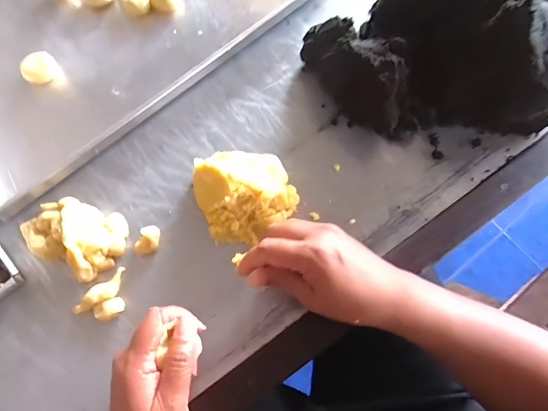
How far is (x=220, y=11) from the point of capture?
0.52 metres

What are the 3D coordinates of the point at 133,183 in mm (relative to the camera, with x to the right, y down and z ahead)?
(-164, -26, 441)

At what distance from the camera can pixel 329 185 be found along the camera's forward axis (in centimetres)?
44.9

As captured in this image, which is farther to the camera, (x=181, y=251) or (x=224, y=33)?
(x=224, y=33)

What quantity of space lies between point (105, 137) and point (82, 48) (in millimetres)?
147

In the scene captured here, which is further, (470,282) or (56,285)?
(470,282)

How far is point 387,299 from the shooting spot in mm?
348

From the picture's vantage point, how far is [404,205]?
44.5cm

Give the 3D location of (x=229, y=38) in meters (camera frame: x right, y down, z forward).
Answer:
(-0.060, -0.221, 0.500)

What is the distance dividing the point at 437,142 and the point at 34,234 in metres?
0.46

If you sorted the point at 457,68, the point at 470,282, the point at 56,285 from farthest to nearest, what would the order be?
the point at 470,282 → the point at 457,68 → the point at 56,285

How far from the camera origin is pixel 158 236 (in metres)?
0.41

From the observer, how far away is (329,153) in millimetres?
462

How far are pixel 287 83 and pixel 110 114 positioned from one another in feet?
0.74

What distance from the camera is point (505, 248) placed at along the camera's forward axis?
3.849 ft

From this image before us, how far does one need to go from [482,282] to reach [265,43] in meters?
0.99

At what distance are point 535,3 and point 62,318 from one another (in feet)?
1.79

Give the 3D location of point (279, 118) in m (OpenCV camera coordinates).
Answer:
(0.006, -0.109, 0.479)

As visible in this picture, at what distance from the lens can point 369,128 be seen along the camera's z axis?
0.47 metres

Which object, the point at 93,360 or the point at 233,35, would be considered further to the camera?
the point at 233,35

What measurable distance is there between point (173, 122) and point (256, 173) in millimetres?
138

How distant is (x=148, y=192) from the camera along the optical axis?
43.8 cm

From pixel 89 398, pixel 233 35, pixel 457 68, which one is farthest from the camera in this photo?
pixel 233 35
